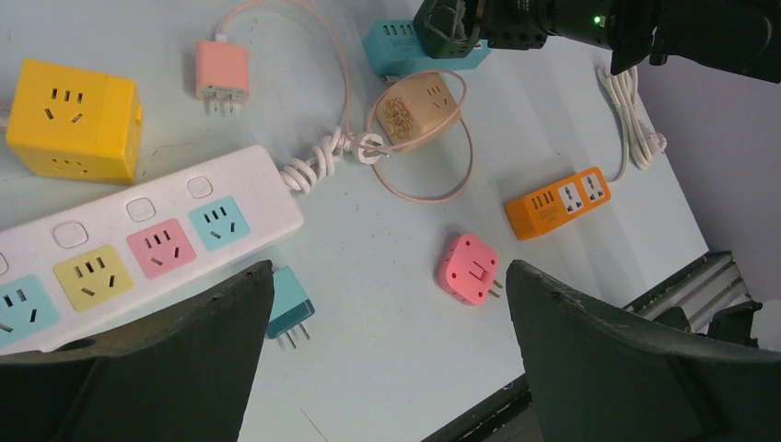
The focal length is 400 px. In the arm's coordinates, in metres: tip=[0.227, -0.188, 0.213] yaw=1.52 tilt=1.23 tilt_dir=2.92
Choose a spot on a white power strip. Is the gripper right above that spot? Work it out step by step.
White power strip: pixel (96, 260)
Going straight down, the gripper lands at: (289, 313)
Offset right in the image ≈ -0.130 m
Offset up in the image ≈ 0.027 m
Image right, in the arm's axes = (cos(yaw), sin(yaw)) = (cos(1.52), sin(1.52)) = (0.051, 0.999)
Image up, in the arm's axes = (-sin(yaw), cos(yaw)) = (-0.999, 0.051)
Move = offset right * image right + offset up * image up = -0.130 * (0.051, 0.999) + 0.027 * (-0.999, 0.051) = (-0.034, -0.128) m
New position = tip + move = (0.227, -0.188) + (-0.034, -0.128) = (0.193, -0.316) m
Length of the move = sqrt((-0.034)^2 + (-0.128)^2) = 0.132 m
Lined up (within 0.02 m)? 0.132 >= 0.02, so no
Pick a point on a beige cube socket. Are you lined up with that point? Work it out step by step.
Beige cube socket: pixel (415, 106)
Going straight down, the gripper lands at: (289, 313)
Offset right in the image ≈ 0.097 m
Offset up in the image ≈ 0.194 m
Image right, in the arm's axes = (cos(yaw), sin(yaw)) = (cos(1.52), sin(1.52)) = (0.051, 0.999)
Image up, in the arm's axes = (-sin(yaw), cos(yaw)) = (-0.999, 0.051)
Move = offset right * image right + offset up * image up = 0.097 * (0.051, 0.999) + 0.194 * (-0.999, 0.051) = (-0.189, 0.107) m
New position = tip + move = (0.227, -0.188) + (-0.189, 0.107) = (0.038, -0.081) m
Length of the move = sqrt((-0.189)^2 + 0.107^2) = 0.217 m
Lined up (within 0.02 m)? 0.217 >= 0.02, so no
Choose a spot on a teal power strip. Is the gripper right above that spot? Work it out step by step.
Teal power strip: pixel (397, 57)
Going straight down, the gripper lands at: (289, 313)
Offset right in the image ≈ 0.089 m
Offset up in the image ≈ 0.265 m
Image right, in the arm's axes = (cos(yaw), sin(yaw)) = (cos(1.52), sin(1.52)) = (0.051, 0.999)
Image up, in the arm's axes = (-sin(yaw), cos(yaw)) = (-0.999, 0.051)
Move = offset right * image right + offset up * image up = 0.089 * (0.051, 0.999) + 0.265 * (-0.999, 0.051) = (-0.260, 0.102) m
New position = tip + move = (0.227, -0.188) + (-0.260, 0.102) = (-0.033, -0.086) m
Length of the move = sqrt((-0.260)^2 + 0.102^2) = 0.279 m
Lined up (within 0.02 m)? 0.279 >= 0.02, so no
